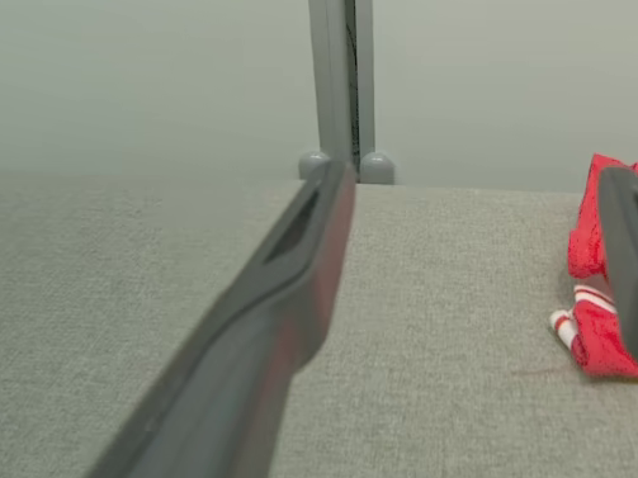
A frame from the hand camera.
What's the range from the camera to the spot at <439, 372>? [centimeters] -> Somewhere near 26.8 centimeters.
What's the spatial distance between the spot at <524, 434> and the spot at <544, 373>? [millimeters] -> Close to 33 millimeters.
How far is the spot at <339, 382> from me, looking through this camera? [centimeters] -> It's 27.0 centimeters away.
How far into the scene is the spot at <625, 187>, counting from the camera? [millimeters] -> Somewhere near 91 millimeters.
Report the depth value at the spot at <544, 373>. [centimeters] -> 26.0 centimeters, roughly.
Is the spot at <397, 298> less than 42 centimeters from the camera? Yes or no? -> yes
